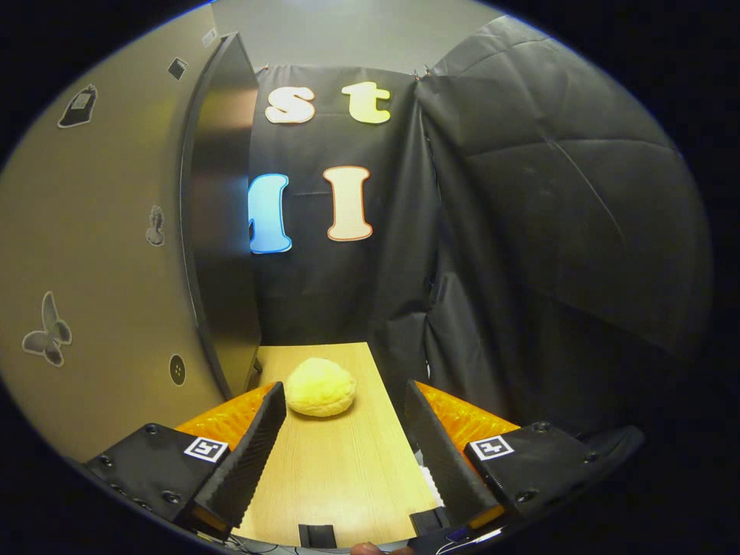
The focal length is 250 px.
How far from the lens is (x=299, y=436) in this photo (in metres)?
0.337

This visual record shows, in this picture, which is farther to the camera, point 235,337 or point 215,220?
point 235,337

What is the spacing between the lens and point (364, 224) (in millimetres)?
716

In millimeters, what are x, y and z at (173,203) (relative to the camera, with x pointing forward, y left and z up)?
(197, 214, 97)

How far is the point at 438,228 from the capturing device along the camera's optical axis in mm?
705

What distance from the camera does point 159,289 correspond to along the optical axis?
177 millimetres

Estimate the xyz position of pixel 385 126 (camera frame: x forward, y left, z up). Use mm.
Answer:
(673, -65, 568)

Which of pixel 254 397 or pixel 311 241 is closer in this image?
pixel 254 397

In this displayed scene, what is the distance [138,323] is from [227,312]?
0.656ft

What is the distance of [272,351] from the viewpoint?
0.652 meters

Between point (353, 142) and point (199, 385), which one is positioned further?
point (353, 142)

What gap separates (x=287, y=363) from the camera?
599mm

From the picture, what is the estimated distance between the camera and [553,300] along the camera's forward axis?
0.376 metres

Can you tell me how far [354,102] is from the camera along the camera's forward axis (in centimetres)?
63.4

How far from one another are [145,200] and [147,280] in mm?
88

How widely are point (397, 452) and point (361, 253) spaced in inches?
23.33

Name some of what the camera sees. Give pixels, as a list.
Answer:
- door (104, 255)

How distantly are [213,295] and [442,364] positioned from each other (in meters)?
0.651
